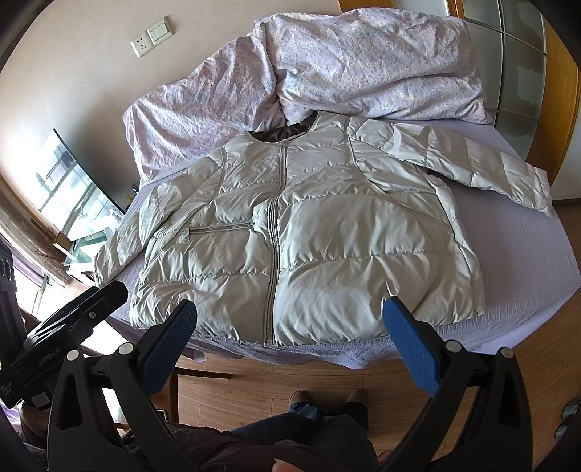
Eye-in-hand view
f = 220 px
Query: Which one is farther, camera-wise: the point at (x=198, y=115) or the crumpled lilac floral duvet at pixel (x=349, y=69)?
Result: The point at (x=198, y=115).
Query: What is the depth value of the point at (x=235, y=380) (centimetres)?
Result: 95.1 cm.
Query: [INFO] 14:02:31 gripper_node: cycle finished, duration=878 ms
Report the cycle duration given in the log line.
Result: The log line gives a cycle duration of 878 ms.
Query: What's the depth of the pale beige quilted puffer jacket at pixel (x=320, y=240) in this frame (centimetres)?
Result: 28.4 cm.
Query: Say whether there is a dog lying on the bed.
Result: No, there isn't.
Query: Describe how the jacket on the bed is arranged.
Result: Laid out flat, sleeves spread
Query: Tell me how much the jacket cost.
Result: I can't tell the jacket's price from the photo.
